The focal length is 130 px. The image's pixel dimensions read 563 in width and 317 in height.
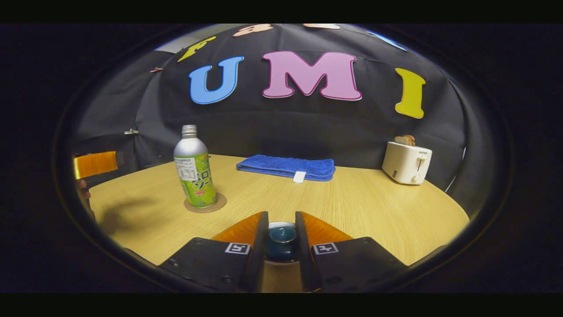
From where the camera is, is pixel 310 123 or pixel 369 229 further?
pixel 310 123

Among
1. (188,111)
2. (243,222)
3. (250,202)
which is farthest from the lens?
(188,111)

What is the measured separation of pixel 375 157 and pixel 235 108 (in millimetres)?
648

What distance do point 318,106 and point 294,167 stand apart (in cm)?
27.1

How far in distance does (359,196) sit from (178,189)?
0.474 m

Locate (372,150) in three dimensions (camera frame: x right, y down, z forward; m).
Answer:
(0.379, -0.089, 0.453)

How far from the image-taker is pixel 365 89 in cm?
31.8

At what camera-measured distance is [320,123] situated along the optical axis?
45.6 centimetres

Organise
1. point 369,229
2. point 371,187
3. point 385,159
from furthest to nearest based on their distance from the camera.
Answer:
point 385,159, point 371,187, point 369,229

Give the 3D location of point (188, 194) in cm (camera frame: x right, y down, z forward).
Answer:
(-17.4, 5.3, 19.6)

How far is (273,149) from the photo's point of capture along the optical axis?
1.843 feet

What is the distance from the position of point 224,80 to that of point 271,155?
0.467 metres

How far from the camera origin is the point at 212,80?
1.355 feet

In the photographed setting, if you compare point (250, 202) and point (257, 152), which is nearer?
point (250, 202)

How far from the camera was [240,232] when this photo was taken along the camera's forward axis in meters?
0.093

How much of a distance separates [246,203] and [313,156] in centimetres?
37.4

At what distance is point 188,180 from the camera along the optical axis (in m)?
0.186

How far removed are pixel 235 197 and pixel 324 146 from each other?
1.297 ft

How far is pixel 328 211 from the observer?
0.774ft

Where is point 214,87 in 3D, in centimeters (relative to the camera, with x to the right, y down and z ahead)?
(-31.8, -43.4, 43.8)

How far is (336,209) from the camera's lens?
0.244m

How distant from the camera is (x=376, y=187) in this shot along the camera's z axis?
34.1 centimetres

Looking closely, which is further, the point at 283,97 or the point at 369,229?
the point at 283,97
